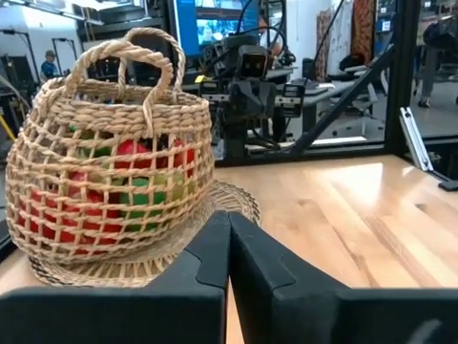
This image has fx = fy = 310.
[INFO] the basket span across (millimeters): 290
